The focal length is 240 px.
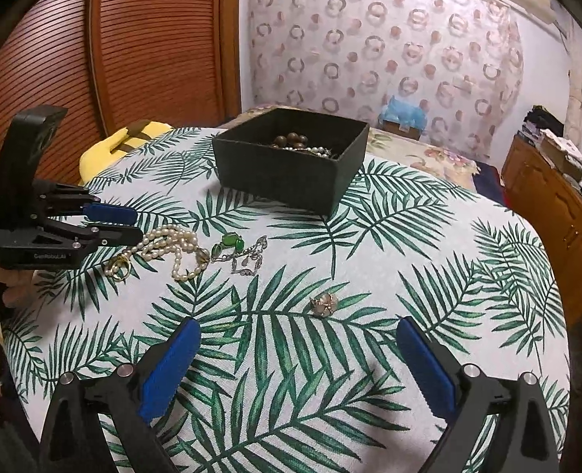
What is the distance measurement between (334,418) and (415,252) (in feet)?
0.472

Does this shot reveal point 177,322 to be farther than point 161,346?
Yes

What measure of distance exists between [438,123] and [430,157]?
0.899m

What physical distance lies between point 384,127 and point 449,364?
1.884 m

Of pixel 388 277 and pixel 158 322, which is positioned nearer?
pixel 158 322

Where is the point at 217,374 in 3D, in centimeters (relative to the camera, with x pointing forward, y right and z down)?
(11.7, -4.3, 7.9)

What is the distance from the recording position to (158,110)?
85.0cm

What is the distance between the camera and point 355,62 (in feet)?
4.979

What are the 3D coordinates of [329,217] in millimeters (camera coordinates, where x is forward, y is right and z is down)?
(214, 35, -17)

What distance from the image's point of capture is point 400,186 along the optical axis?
0.840ft

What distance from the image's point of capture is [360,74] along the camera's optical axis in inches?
61.96

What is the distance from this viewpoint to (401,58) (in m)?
1.352

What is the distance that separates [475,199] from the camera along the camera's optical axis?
9.60 inches

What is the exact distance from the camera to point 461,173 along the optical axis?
91.7cm

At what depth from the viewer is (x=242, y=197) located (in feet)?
0.780

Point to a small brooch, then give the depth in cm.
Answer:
(323, 304), 14.3 cm

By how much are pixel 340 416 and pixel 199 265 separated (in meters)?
0.143

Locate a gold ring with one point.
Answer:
[120,267]

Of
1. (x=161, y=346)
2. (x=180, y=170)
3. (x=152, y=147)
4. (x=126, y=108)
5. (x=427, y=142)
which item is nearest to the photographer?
(x=161, y=346)
